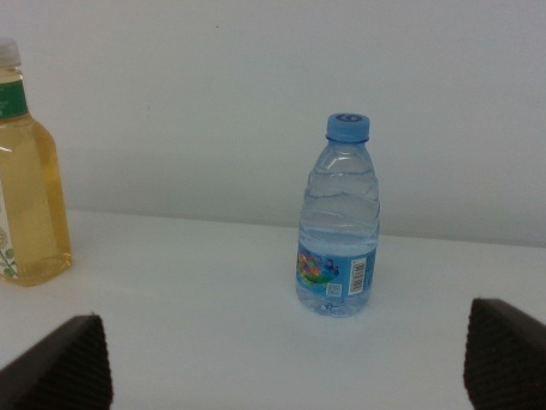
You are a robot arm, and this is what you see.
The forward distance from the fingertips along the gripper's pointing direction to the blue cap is 32 centimeters.
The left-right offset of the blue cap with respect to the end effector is 6 centimeters right.
